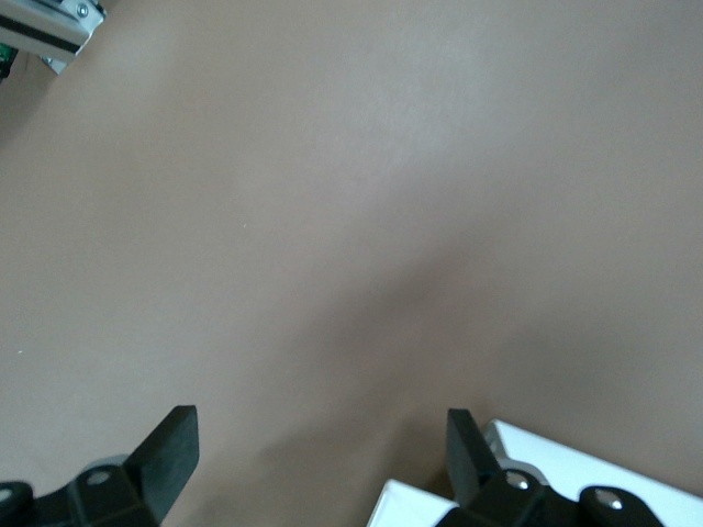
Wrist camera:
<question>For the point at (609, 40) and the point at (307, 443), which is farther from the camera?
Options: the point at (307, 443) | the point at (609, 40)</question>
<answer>the point at (307, 443)</answer>
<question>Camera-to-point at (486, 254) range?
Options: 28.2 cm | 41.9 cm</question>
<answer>41.9 cm</answer>
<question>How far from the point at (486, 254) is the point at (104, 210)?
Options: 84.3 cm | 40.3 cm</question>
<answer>40.3 cm</answer>
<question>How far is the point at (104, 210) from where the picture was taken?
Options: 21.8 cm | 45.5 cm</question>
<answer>45.5 cm</answer>
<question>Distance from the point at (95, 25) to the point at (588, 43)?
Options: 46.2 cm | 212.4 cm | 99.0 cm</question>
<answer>46.2 cm</answer>
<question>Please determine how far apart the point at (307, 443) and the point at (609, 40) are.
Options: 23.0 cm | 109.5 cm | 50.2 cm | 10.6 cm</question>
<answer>50.2 cm</answer>
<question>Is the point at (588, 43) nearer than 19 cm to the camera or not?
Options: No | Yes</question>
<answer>No</answer>
